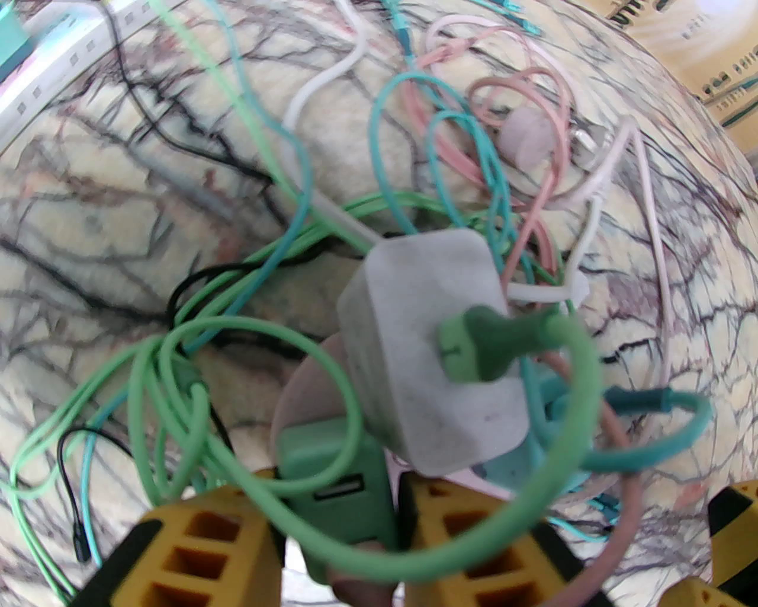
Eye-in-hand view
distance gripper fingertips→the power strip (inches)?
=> 10.0 inches
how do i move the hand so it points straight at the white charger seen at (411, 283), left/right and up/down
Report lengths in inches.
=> right 0.8 inches, up 1.8 inches
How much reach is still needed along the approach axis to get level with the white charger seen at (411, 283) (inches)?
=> 0.5 inches
